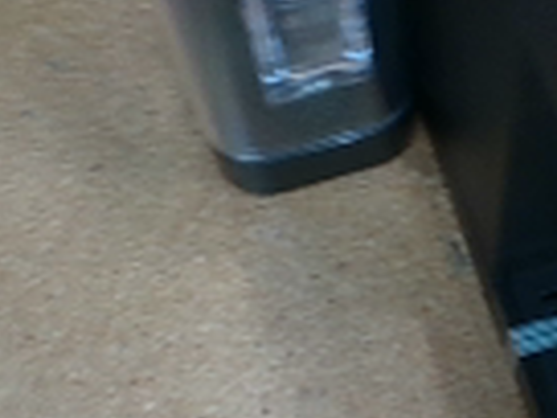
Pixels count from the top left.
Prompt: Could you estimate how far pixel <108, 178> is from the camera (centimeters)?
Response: roughly 47.9 cm

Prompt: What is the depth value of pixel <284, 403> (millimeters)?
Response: roughly 438 mm

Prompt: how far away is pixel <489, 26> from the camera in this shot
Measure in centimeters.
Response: roughly 29.8 cm

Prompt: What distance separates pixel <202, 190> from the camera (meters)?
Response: roughly 0.473 m

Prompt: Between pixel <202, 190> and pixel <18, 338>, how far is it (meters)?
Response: roughly 0.085 m

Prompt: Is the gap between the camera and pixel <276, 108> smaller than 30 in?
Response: yep

